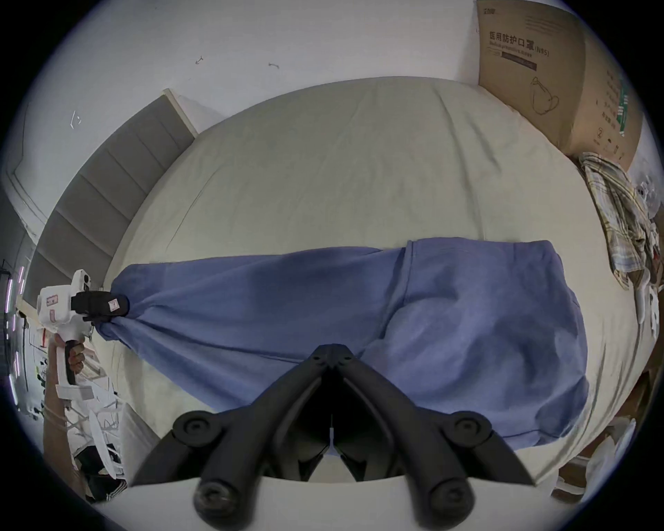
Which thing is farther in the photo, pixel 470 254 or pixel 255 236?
pixel 255 236

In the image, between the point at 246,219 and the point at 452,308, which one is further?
the point at 246,219

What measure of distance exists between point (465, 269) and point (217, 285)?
26.1 centimetres

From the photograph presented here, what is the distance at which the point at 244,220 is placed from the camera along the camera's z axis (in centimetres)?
25.8

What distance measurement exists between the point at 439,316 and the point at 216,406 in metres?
0.226

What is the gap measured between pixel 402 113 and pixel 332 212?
1.073ft

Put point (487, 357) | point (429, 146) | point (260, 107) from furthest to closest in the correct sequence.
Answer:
1. point (260, 107)
2. point (429, 146)
3. point (487, 357)

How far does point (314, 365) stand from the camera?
8.1 cm

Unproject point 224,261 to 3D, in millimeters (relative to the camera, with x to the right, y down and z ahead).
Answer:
(-139, -6, 230)

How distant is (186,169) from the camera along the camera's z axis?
48.6 centimetres

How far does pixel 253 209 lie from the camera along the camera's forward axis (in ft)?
0.868

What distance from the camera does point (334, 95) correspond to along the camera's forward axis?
47.4 centimetres

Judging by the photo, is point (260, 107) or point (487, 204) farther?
point (260, 107)

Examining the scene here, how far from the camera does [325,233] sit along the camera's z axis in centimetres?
21.2

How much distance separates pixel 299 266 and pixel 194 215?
278 millimetres

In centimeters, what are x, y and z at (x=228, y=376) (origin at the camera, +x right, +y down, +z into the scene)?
(-9.9, 10.6, 15.2)

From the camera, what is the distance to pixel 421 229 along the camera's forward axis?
188 mm

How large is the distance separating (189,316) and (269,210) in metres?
0.176

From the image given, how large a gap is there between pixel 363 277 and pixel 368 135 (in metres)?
0.273

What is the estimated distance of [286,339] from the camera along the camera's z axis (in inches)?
6.61

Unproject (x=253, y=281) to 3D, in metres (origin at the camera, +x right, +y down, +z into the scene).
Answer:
(-0.084, 0.016, 0.199)

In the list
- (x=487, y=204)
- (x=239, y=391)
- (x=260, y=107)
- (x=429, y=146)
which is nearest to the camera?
(x=239, y=391)

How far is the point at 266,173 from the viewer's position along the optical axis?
30.3cm
